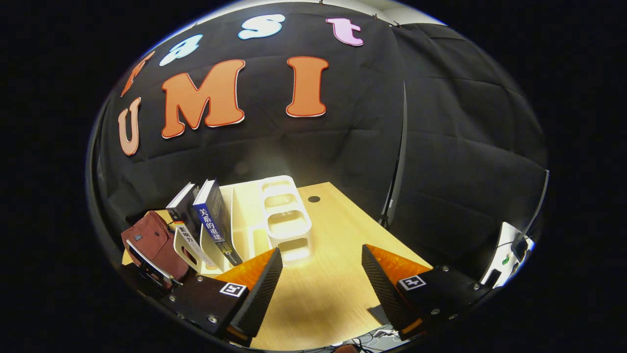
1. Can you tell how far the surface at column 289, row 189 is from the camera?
About 17.4 in.
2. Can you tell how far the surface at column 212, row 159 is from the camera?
About 21.3 in.
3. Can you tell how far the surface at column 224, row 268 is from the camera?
About 12.2 in.
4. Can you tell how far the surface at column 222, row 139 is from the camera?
About 20.3 in.
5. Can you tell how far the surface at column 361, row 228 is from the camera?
About 19.5 in.
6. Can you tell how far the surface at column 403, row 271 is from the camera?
About 3.1 in.
